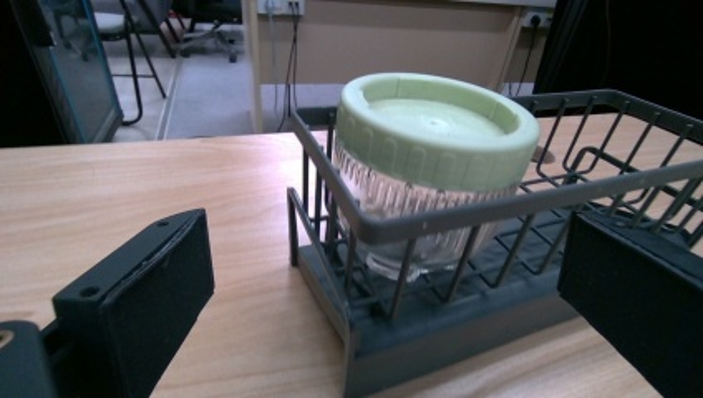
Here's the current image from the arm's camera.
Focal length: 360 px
[request] Which one's nearer, the spot at (x=22, y=62) or the jar @ (x=435, y=158)?
[reply] jar @ (x=435, y=158)
[request] How much farther away does the rack @ (x=431, y=332) sit than the spot at (x=473, y=150)? Answer in m. No need to be exact.
[reply] 0.04
[request] Which is the far one, the spot at (x=438, y=218) or the spot at (x=100, y=138)?
[reply] spot at (x=100, y=138)
[request] Compute the norm of the vector from the spot at (x=22, y=62) to the jar @ (x=435, y=158). Answer in m. No need to be exact.
[reply] 1.24
[request] Length of the straight line joining the spot at (x=247, y=33) and the rack @ (x=431, y=332)? Answer in m. No need to be exact.
[reply] 1.59
[request] What depth does the camera see the spot at (x=559, y=22) at? Answer in m. No need to be exact.
[reply] 1.28
[request] Need depth of the spot at (x=247, y=33) from the camera. Answer in m. No need to be exact.
[reply] 1.49
[request] depth of the spot at (x=566, y=88)
Answer in m. No need to be exact.
[reply] 1.38
